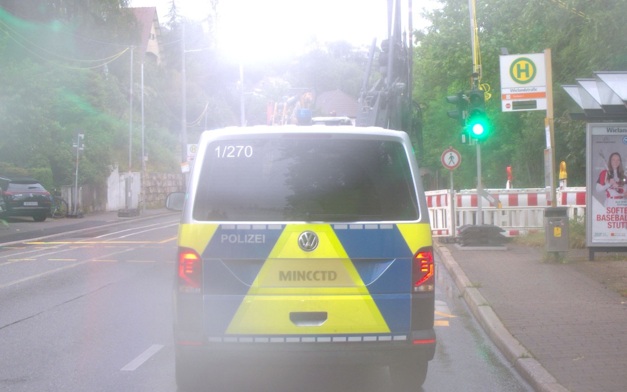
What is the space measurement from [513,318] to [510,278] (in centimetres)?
434

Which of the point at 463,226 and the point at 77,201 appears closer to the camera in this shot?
the point at 463,226

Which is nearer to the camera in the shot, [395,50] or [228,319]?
[228,319]

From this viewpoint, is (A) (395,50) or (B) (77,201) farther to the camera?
(A) (395,50)

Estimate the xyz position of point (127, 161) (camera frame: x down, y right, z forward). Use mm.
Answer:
(-1410, -7704, 47678)

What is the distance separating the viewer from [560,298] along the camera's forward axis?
13753mm

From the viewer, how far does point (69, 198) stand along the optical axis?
39239 mm

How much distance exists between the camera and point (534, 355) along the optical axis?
9669 millimetres

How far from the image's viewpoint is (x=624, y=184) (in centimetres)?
1843

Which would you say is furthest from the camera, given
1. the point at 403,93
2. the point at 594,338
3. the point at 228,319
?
the point at 403,93

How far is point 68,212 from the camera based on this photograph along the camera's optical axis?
130 ft

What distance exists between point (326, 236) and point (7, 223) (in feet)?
84.8

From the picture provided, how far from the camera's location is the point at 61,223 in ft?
115

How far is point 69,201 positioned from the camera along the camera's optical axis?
131 ft

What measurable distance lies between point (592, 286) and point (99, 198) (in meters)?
30.4

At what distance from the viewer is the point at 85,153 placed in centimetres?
4219

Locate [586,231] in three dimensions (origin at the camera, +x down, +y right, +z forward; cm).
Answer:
(68, 518, 2184)

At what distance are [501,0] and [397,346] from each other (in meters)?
28.3

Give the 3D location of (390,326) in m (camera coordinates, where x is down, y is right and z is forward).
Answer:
(0.86, 0.51, 7.62)

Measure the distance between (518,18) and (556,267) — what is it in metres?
17.7

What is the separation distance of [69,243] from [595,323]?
53.8ft

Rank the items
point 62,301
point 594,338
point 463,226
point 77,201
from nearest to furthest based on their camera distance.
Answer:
point 594,338, point 62,301, point 463,226, point 77,201

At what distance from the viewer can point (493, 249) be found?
21.6 metres
